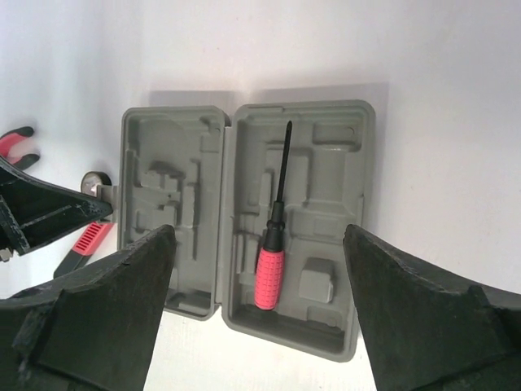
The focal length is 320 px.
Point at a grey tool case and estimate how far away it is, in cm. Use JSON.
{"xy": [198, 174], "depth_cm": 30.9}
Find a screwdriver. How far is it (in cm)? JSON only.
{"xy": [270, 262], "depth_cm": 26.5}
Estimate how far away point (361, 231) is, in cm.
12.9
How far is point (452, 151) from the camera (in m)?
0.228
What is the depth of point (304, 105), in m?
0.259
